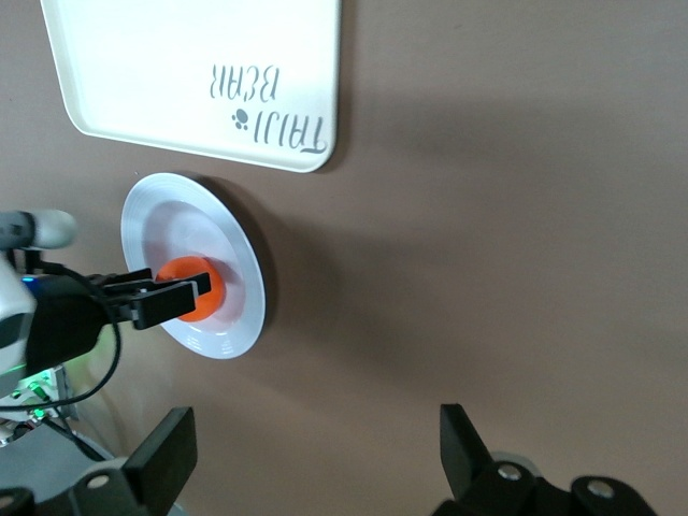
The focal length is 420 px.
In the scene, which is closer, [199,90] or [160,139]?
[199,90]

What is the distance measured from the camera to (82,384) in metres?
0.810

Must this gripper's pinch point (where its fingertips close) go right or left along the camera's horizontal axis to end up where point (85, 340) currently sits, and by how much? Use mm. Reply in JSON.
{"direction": "left", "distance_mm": 200}

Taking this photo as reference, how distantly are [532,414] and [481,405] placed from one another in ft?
0.141

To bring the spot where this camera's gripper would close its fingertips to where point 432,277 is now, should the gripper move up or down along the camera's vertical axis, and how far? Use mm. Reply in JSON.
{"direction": "up", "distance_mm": 44}

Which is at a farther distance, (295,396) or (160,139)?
(295,396)

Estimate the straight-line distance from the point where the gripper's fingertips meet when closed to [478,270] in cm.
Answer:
20.9

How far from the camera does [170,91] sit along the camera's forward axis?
42.3cm

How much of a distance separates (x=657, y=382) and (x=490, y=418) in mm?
133

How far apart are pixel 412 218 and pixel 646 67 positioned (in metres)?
0.177

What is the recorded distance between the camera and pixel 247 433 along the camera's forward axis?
575 mm

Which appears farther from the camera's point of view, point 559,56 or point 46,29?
point 46,29

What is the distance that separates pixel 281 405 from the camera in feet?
1.692

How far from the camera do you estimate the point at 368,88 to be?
32.4 cm

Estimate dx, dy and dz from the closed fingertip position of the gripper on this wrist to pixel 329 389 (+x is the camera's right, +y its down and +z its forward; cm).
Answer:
(-0.8, 8.5, 29.8)

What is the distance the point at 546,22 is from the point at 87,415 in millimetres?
1013

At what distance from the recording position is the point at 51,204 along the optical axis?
2.061ft

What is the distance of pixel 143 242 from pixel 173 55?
0.213 m

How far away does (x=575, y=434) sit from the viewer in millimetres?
336

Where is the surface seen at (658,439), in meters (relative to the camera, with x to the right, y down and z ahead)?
(0.231, 0.133, 0.305)

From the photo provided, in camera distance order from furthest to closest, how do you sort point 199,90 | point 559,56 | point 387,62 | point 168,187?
point 168,187 → point 199,90 → point 387,62 → point 559,56

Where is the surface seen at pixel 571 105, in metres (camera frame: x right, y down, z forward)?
(0.143, -0.098, 0.263)

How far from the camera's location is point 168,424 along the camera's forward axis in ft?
0.437

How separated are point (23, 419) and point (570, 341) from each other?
39.64 inches

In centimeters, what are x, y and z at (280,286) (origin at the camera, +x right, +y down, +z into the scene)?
(-7.1, 2.9, 44.6)

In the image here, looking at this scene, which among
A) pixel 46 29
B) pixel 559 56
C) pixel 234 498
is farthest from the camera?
pixel 234 498

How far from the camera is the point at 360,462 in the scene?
1.568ft
